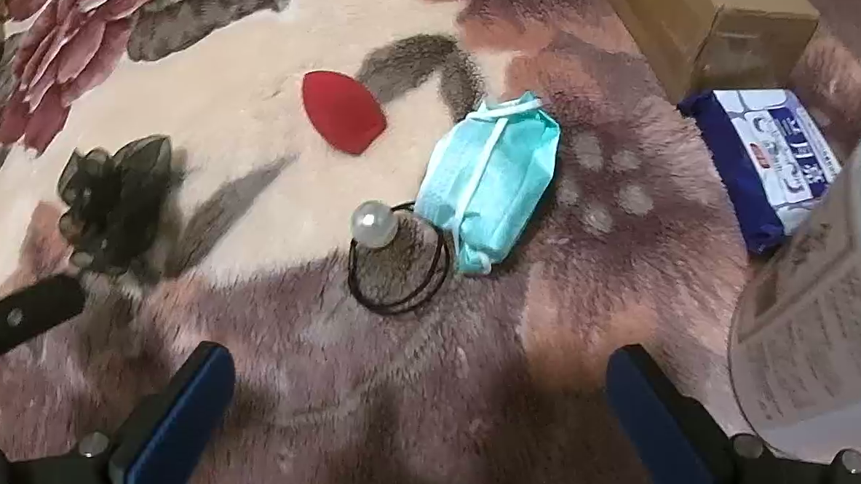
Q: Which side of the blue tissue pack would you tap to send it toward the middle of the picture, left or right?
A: Right
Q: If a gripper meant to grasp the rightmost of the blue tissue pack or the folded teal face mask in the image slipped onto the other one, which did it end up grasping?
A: The folded teal face mask
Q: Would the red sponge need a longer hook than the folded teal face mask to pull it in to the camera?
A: Yes
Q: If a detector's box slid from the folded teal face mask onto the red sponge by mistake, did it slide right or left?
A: Left
